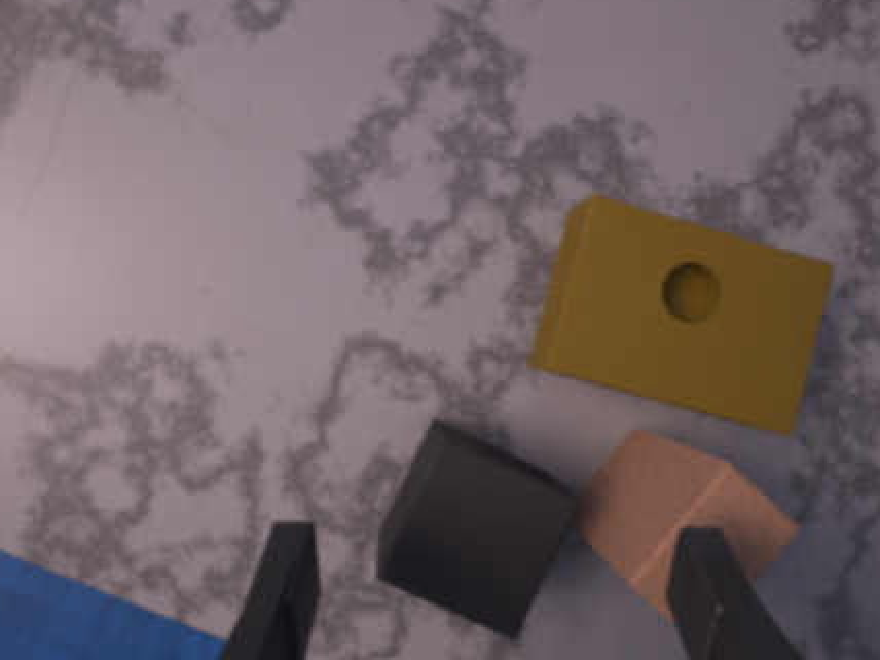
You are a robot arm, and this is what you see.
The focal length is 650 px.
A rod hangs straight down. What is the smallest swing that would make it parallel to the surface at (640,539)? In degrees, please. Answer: 0
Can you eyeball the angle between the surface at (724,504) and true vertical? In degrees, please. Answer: 90
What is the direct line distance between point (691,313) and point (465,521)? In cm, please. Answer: 8.6
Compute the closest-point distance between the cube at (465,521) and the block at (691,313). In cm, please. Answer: 2.5
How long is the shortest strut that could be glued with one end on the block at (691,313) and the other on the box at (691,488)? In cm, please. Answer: 0.9
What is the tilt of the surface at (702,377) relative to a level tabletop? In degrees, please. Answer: 0
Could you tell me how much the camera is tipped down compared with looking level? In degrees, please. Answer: 86
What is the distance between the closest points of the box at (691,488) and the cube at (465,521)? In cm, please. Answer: 1.0
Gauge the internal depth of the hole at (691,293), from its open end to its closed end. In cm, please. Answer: 0.9
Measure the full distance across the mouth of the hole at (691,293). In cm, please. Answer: 1.6
